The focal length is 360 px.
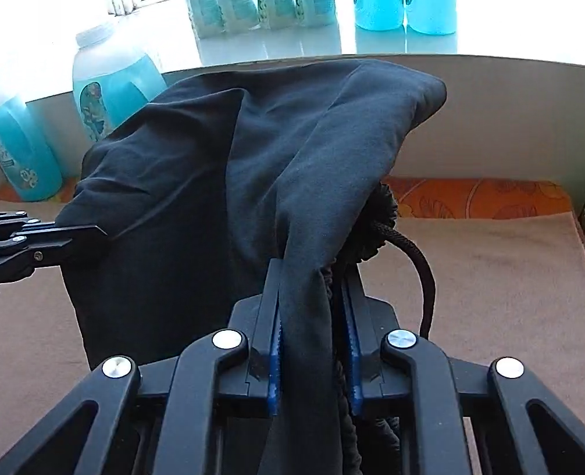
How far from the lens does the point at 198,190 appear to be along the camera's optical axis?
19.4 cm

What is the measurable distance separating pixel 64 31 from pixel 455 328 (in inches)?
50.72

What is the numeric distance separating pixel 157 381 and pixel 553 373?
0.377 metres

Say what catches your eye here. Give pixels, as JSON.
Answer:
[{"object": "black drawstring", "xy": [413, 260]}]

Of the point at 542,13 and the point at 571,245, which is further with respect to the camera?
the point at 542,13

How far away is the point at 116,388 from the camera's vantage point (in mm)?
61

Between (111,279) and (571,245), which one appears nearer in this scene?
(111,279)

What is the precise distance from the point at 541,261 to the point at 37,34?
130.6cm

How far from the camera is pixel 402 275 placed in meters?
0.394

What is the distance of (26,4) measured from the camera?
65.4 cm

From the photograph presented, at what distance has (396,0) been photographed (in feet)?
1.274

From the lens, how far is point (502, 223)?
414 mm

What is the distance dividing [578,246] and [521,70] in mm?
243

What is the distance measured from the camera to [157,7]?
93.7 cm

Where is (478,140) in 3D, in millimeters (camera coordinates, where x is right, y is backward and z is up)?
(252, -422, 124)

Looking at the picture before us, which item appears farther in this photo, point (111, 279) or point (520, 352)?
point (520, 352)

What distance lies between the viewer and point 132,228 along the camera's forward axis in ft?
0.646

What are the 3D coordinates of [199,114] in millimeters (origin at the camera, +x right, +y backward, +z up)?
(-59, -207, 75)
